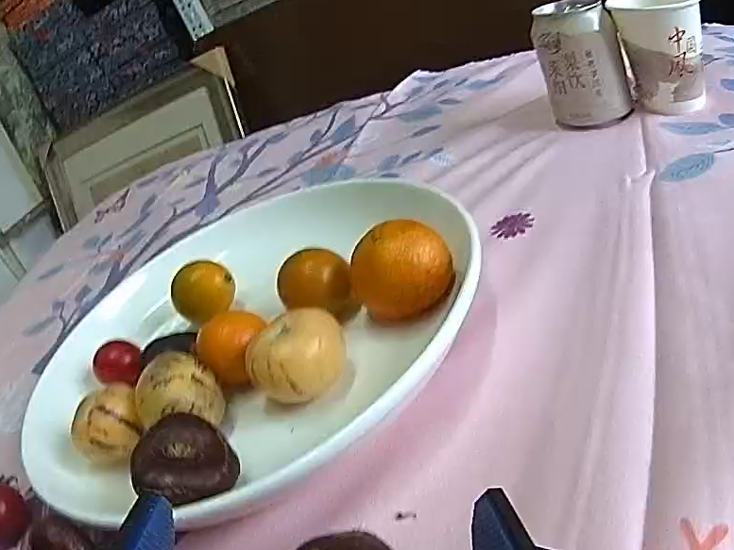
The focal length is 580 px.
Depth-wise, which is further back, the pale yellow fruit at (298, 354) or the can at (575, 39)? Probably the can.
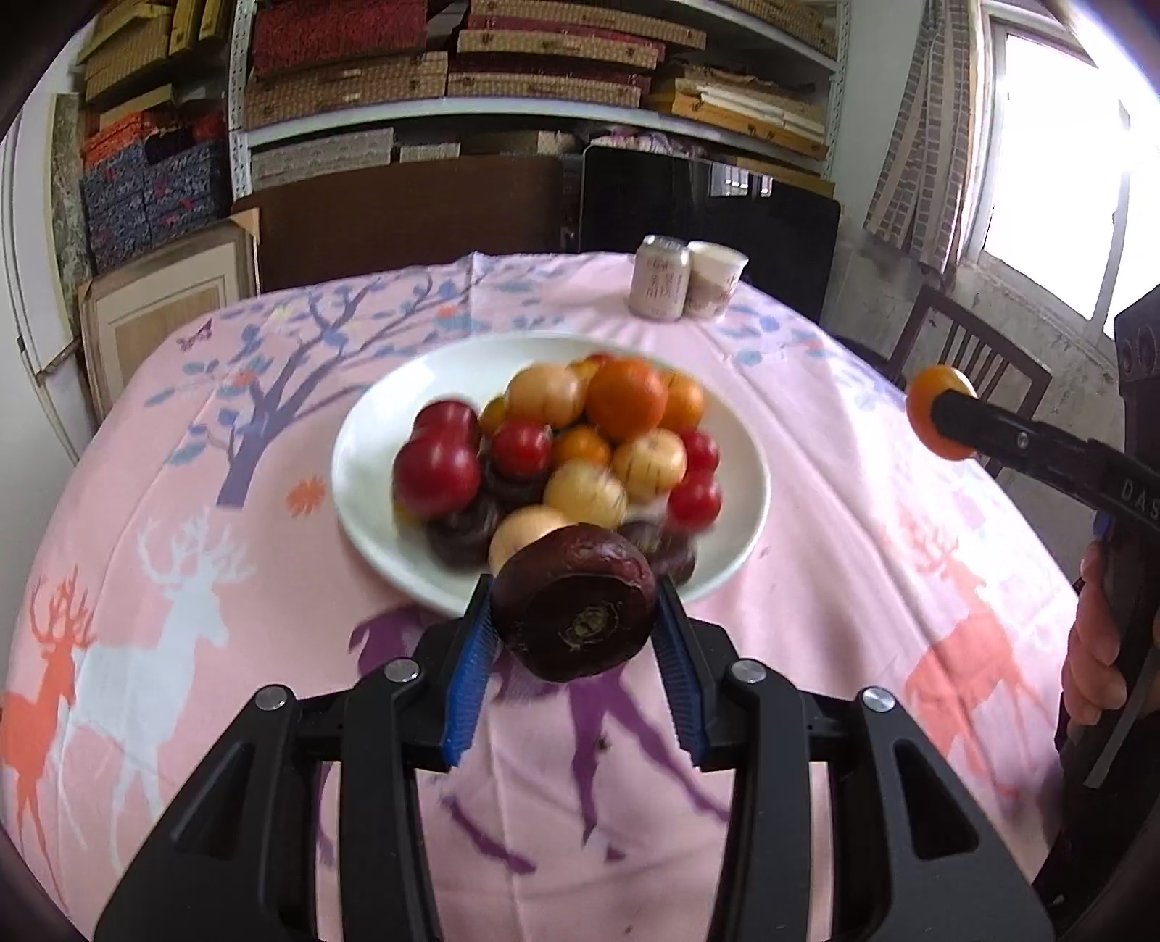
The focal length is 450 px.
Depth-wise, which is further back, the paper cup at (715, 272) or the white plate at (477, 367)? Probably the paper cup.
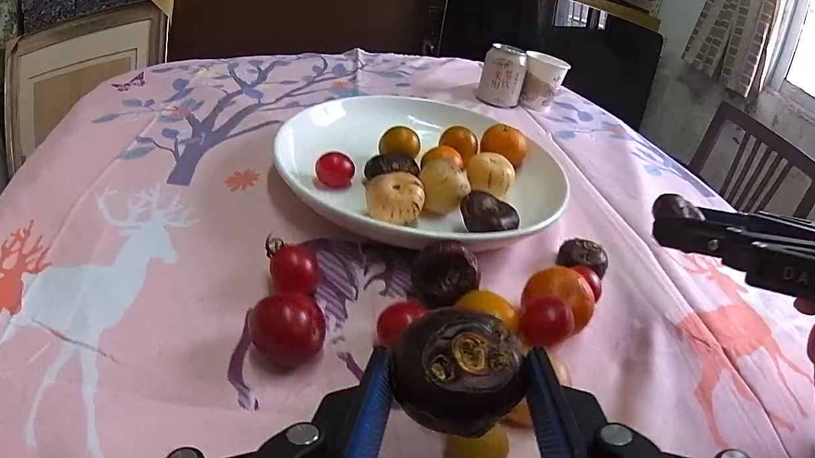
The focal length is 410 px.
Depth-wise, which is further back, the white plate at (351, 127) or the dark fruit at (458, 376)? Probably the white plate.
